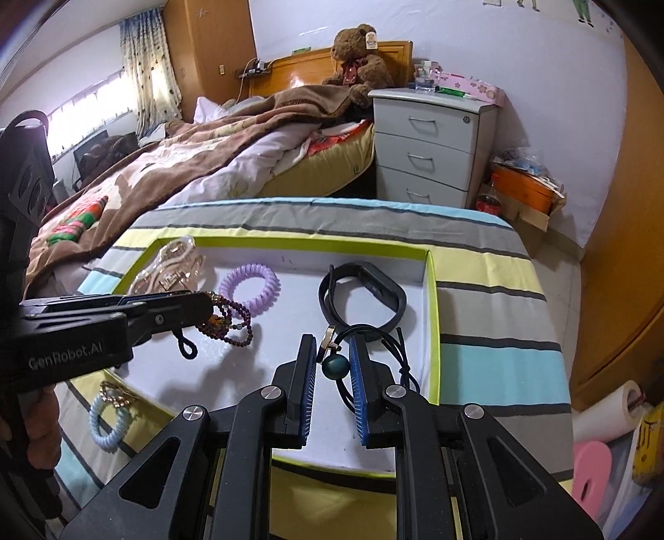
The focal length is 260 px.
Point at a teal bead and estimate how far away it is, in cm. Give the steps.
Position in the image: (335, 366)
Edge pixels: (326, 357), (345, 376)
Size in pixels = √((345 - 326)² + (376 - 357)²) = 27 px
Actual size ≈ 1.2 cm
Depth = focal length × actual size / size in pixels = 260 × 1.2 / 27 = 11.6 cm
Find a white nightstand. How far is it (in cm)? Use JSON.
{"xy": [434, 141], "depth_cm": 70.1}
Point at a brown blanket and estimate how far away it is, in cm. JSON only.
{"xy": [148, 177], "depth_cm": 61.6}
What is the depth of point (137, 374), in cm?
15.3
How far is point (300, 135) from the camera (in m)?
0.764
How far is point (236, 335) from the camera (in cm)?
17.2
